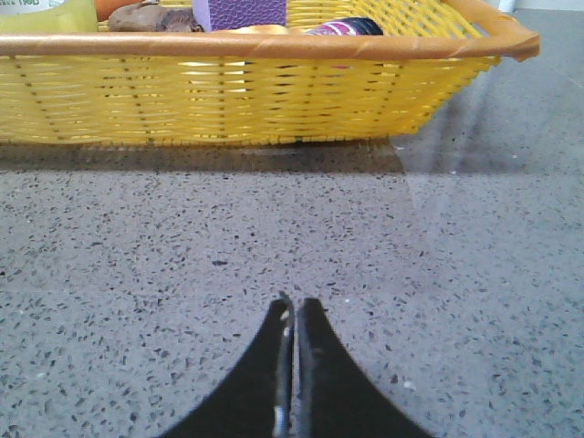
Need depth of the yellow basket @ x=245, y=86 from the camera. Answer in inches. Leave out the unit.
8.3
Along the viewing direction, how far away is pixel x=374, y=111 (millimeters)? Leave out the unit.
231
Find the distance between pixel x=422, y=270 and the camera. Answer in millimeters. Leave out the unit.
195
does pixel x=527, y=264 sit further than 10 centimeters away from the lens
Yep
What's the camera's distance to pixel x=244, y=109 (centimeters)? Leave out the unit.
22.5
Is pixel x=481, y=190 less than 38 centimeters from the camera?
Yep
